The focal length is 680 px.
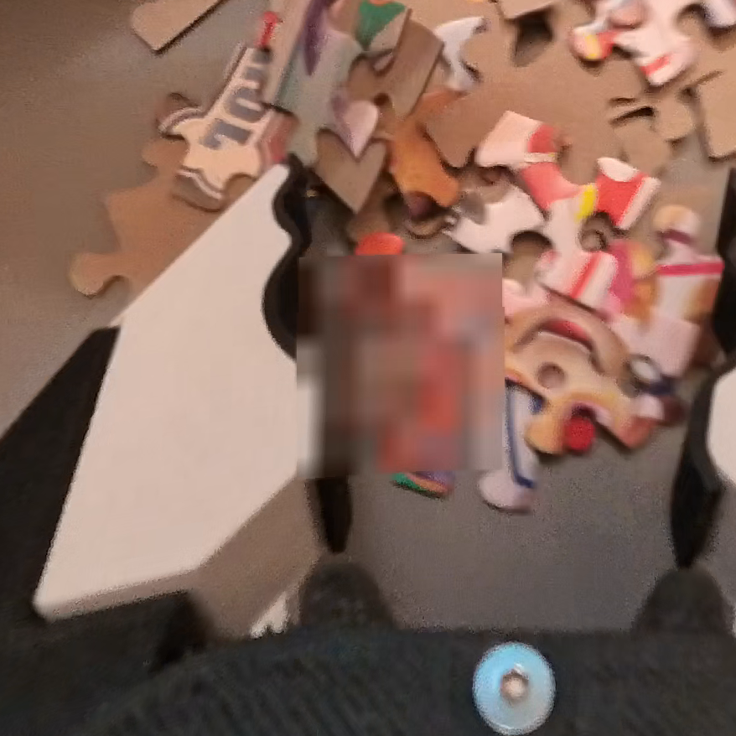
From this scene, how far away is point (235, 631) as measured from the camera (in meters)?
0.077

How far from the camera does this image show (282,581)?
0.079 m

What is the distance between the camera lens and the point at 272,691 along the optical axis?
59mm

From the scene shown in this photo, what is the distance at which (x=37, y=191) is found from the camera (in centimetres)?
17.9

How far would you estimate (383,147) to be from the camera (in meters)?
0.147

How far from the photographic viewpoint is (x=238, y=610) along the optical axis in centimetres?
7.5

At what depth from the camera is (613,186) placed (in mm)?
148
